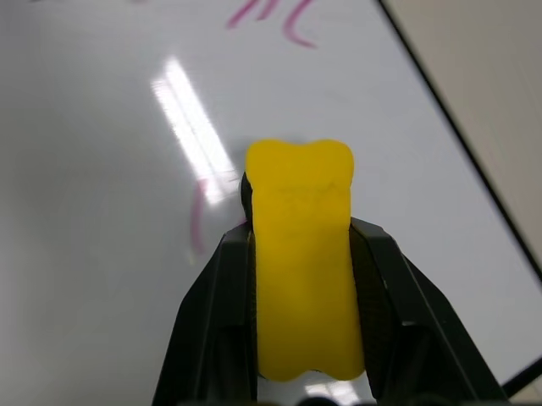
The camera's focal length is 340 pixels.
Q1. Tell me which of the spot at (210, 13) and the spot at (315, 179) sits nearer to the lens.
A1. The spot at (315, 179)

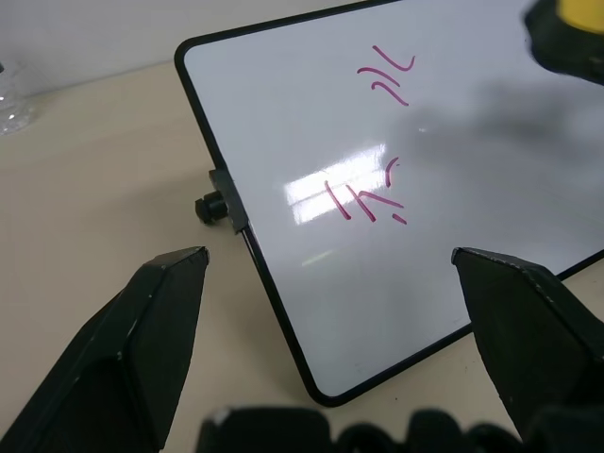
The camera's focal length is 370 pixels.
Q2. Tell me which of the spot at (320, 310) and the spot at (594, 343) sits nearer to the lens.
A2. The spot at (594, 343)

